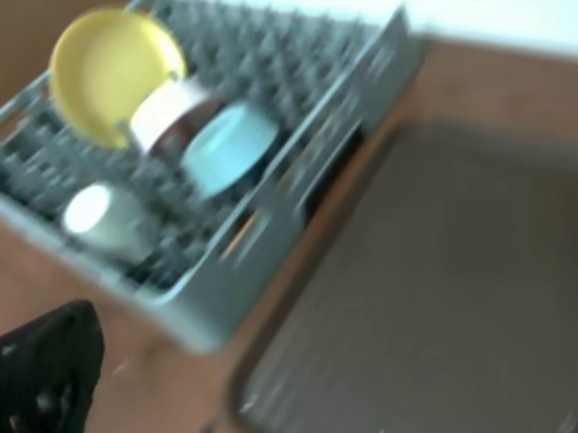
Is the white paper cup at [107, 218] lost if only the right half of the frame is kept? yes
Which side of centre would the yellow plate at [118, 55] appear on in a copy of this photo wrongly mirrored left-to-right once, right or left? right
